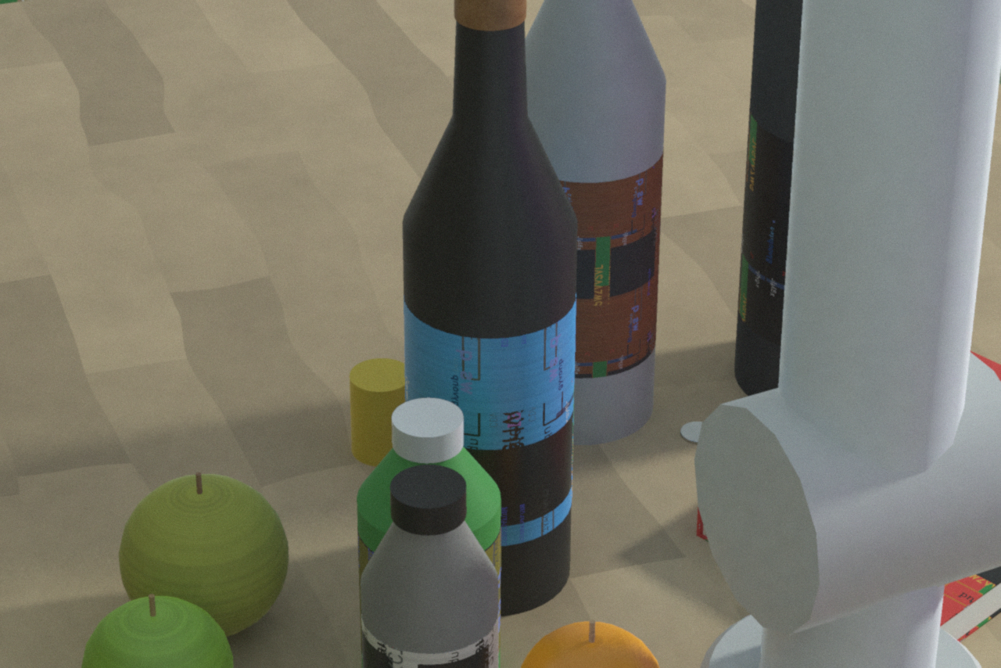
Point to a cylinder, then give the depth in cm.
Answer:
[374, 407], 129.7 cm

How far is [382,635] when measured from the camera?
1049 mm

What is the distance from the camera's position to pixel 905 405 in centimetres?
100.5

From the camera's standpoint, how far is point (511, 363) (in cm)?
114.1

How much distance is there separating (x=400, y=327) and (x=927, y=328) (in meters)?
0.488

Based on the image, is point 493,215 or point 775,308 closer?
point 493,215

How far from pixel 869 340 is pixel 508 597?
0.281 m

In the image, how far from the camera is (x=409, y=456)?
1103mm

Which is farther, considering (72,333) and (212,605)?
(72,333)

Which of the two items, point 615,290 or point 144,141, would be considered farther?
point 144,141

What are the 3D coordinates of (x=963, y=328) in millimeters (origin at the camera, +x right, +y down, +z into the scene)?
(175, -2, 1003)

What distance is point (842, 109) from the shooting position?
3.113ft

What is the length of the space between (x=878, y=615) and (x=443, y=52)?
0.750 meters

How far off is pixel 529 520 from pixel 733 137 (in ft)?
1.616

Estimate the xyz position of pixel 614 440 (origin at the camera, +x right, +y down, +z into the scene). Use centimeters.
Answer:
(5.7, 5.4, 133.5)

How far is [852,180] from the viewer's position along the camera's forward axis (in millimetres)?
960

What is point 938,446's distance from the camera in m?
1.024

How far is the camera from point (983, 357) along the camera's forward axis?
136.7 cm
